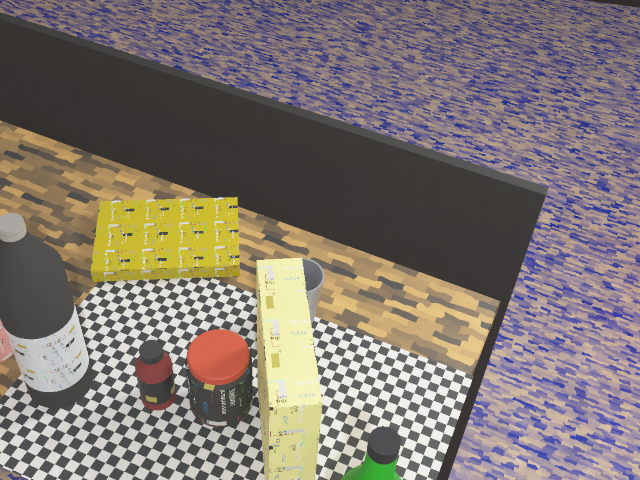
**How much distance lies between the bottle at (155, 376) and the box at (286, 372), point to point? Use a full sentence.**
The distance separating the bottle at (155, 376) and the box at (286, 372) is roughly 28.1 centimeters.

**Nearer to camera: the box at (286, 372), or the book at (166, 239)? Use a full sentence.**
Depth-wise, of the box at (286, 372) and the book at (166, 239), the nearer is the box.

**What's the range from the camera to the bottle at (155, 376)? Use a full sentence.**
From where the picture was taken, the bottle at (155, 376) is about 103.8 centimeters away.

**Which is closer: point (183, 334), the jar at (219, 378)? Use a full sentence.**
Weighing point (183, 334) against the jar at (219, 378) for camera distance, the nearer is the jar at (219, 378).

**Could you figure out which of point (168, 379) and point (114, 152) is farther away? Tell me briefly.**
For point (168, 379) versus point (114, 152), the deeper object is point (114, 152).

